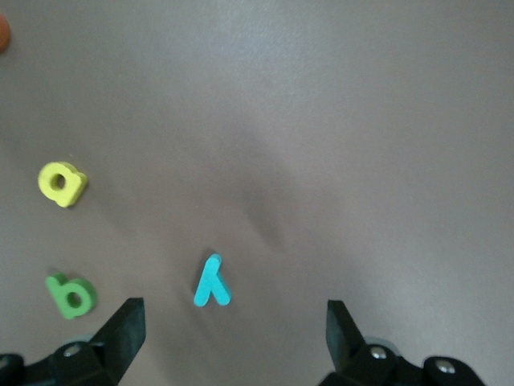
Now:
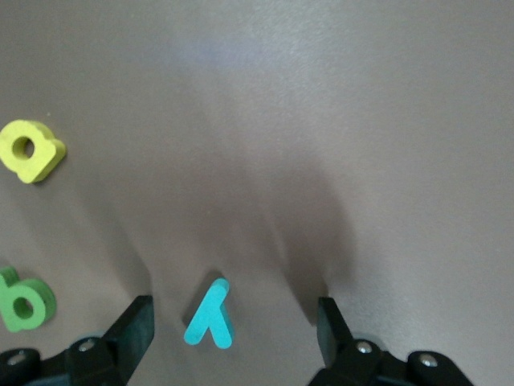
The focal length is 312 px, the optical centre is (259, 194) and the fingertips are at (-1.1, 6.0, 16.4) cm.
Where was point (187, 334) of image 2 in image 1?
[196, 298]
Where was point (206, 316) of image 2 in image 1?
[207, 283]
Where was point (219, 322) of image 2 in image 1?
[218, 285]
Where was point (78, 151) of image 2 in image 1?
[96, 178]
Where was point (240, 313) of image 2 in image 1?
[234, 277]
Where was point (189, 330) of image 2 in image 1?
[197, 295]
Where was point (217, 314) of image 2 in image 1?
[215, 280]
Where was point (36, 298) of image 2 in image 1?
[82, 291]
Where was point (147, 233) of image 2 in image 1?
[156, 229]
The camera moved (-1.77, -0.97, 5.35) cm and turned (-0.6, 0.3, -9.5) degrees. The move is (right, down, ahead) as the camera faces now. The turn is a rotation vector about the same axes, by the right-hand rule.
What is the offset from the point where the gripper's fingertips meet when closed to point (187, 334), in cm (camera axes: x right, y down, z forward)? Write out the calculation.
Same point in image 1: (196, 298)
Lens distortion: small
Without the rotation = (196, 298) rotated by (0.6, -0.3, 9.5) degrees = (179, 283)
Parallax in y = 283 - 334 = -51 px
Pixels from centre = 283 - 194 = 89 px
Depth = (focal length · move down - pixels from centre · move ahead) / parallax = (312 · (-0.97) - 89 · 5.35) / (-51) = (-302.64 - 476.15) / (-51) = -778.79 / (-51) = 15.3 cm
Right of the camera = (x - centre x) · depth / focal length = (187 - 259) · 15.3 / 312 = -3.5 cm
Down from the camera = (y - centre y) · depth / focal length = (334 - 194) · 15.3 / 312 = 6.9 cm
From the fingertips = (right, down, depth) - fingertips = (-3.5, 6.9, 15.3) - (-1.1, 6.0, 16.4) = (-2.4, 0.9, -1.1) cm
Between the fingers? maybe
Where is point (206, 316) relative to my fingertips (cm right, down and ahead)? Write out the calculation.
Same point in image 1: (207, 283)
Lens distortion: small
Without the rotation = (207, 283) rotated by (0.6, -0.3, 9.5) degrees = (192, 270)
Parallax in y = 270 - 316 = -46 px
Pixels from centre = 270 - 194 = 76 px
Depth = (focal length · move down - pixels from centre · move ahead) / parallax = (312 · (-0.97) - 76 · 5.35) / (-46) = (-302.64 - 406.6) / (-46) = -709.24 / (-46) = 15.4 cm
Right of the camera = (x - centre x) · depth / focal length = (206 - 259) · 15.4 / 312 = -2.6 cm
Down from the camera = (y - centre y) · depth / focal length = (316 - 194) · 15.4 / 312 = 6.0 cm
From the fingertips = (right, down, depth) - fingertips = (-2.6, 6.0, 15.4) - (-1.1, 6.0, 16.4) = (-1.5, 0.0, -1.0) cm
Between the fingers? yes
